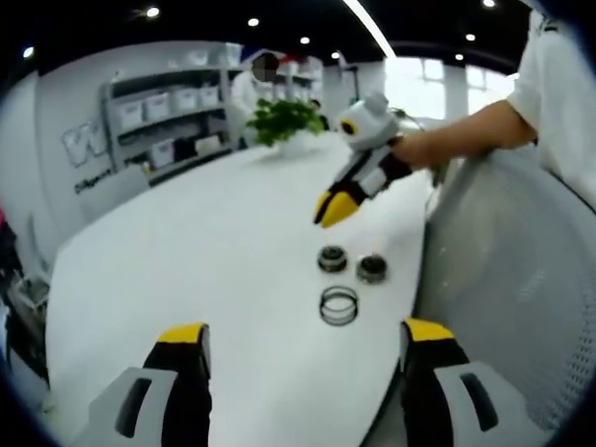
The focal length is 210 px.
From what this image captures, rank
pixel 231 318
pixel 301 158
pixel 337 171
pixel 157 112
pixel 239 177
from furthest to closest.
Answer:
pixel 157 112
pixel 301 158
pixel 239 177
pixel 337 171
pixel 231 318

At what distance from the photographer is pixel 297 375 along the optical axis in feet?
0.530

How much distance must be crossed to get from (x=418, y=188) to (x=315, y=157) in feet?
1.687

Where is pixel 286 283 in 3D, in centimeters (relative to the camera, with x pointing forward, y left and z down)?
(27.3, 1.5, 8.1)

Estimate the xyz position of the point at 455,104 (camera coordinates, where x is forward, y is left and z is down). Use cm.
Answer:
(305.8, -343.0, -264.1)

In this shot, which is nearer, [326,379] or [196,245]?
[326,379]

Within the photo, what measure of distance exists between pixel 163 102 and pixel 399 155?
2.336m

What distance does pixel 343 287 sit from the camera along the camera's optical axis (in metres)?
0.253

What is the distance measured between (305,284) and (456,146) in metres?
0.310

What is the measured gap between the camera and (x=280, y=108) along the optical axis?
2.727ft

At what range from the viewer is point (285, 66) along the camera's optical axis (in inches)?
111.97

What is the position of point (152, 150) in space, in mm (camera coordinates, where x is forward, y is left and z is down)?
(1765, 1566, -794)

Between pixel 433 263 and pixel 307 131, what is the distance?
81.1cm

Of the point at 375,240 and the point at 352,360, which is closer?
the point at 352,360

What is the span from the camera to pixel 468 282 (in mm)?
180

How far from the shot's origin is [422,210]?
1.299 ft

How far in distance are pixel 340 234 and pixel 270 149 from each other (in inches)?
41.41

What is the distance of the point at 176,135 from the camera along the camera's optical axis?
2233 millimetres

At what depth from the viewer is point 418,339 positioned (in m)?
0.078

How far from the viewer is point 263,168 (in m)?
0.834

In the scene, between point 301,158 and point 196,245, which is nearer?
point 196,245

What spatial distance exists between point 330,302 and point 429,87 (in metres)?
5.202

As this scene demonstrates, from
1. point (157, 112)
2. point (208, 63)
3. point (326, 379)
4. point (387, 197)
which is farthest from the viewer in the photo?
point (208, 63)
